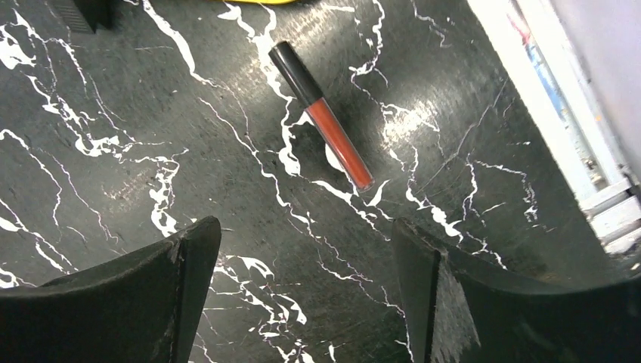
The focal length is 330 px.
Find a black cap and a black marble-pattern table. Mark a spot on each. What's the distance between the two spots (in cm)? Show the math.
Black cap: at (296, 73), depth: about 19.6 cm
Black marble-pattern table: at (114, 99), depth: about 20.9 cm
Offset in the image plane: about 11.9 cm
Depth offset = 20.9 - 19.6 = 1.3 cm
Total distance = sqrt(offset in the image plane^2 + depth offset^2) = sqrt(11.9^2 + 1.3^2) = 12.0 cm
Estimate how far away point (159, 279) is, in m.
0.092
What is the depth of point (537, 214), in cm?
23.0
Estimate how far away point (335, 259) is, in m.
0.249
